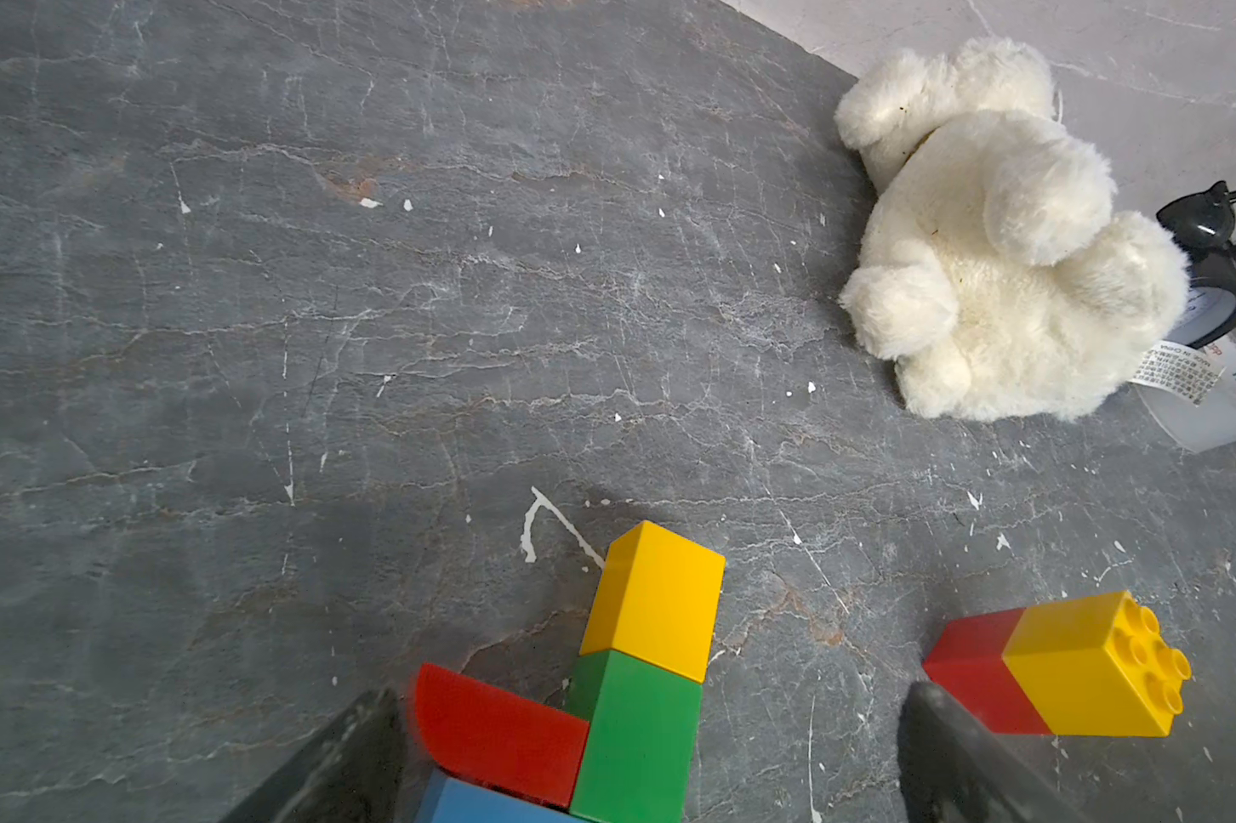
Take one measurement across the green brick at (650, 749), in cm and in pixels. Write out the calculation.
True size: about 3.1 cm
Opposite edges: (587, 738), (692, 757)
Apparent size = sqrt((692 - 587)^2 + (757 - 738)^2) = 107 px
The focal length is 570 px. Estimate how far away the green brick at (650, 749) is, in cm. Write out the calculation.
Depth = focal length * true size / apparent size = 570 * 3.1 / 107 = 16.5 cm
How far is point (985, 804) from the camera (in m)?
0.073
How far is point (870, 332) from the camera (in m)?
0.282
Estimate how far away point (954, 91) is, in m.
0.336
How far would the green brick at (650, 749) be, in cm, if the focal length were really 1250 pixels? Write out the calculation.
Depth = focal length * true size / apparent size = 1250 * 3.1 / 107 = 36.2 cm
